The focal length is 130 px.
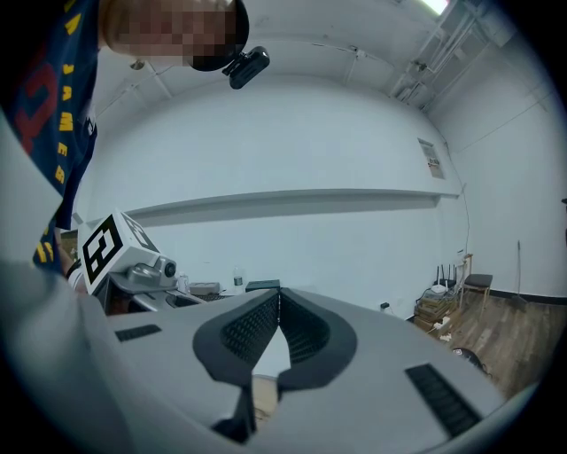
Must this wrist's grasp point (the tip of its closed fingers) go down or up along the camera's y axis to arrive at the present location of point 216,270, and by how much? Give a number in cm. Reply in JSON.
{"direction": "down", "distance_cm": 33.1}

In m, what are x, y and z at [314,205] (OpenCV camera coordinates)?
(0.233, -0.141, 1.066)

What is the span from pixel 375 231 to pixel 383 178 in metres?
0.477

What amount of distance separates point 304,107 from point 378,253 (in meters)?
1.526

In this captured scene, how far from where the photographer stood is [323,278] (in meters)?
1.006

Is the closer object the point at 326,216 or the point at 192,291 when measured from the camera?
the point at 192,291

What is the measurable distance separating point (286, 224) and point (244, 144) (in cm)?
72.9

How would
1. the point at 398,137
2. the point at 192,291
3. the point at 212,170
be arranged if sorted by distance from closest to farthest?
the point at 192,291 → the point at 212,170 → the point at 398,137

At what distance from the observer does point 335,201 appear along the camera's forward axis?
1082mm

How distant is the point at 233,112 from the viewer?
39.39 inches

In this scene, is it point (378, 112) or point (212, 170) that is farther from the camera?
point (378, 112)

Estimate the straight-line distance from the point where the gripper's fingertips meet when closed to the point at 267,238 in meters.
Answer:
0.922

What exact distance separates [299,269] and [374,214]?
0.840 meters

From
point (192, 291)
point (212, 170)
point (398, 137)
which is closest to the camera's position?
point (192, 291)

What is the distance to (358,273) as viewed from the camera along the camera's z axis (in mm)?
1026

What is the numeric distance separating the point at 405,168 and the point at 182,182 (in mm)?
2047

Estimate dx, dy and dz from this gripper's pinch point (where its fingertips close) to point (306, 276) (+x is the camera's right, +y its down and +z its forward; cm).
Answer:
(17.7, 36.7, 89.5)

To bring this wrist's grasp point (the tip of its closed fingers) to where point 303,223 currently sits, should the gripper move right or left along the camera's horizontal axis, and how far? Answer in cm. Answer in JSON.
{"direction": "right", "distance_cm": 14.9}

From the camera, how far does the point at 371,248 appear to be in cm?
105.8

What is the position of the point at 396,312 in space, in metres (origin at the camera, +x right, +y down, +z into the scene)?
(1.162, 0.942, 0.999)

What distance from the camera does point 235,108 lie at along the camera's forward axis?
1.007 meters

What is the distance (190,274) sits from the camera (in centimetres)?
94.2

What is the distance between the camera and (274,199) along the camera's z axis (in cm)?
104.9

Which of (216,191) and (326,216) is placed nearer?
(216,191)

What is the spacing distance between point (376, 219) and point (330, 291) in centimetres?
76.2

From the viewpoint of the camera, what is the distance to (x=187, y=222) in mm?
982

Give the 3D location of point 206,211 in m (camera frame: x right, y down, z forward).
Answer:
(-0.642, -0.092, 1.003)
